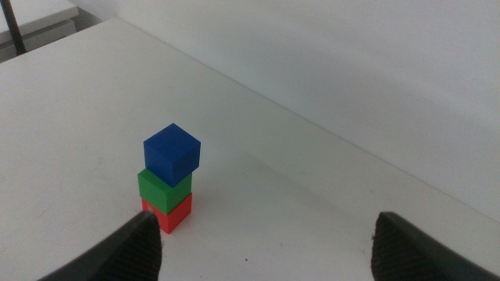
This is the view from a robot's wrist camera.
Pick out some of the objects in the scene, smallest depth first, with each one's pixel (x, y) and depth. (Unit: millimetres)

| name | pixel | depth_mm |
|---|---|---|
| blue cube | [172, 154] | 432 |
| green cube | [165, 197] | 455 |
| red cube | [168, 222] | 494 |

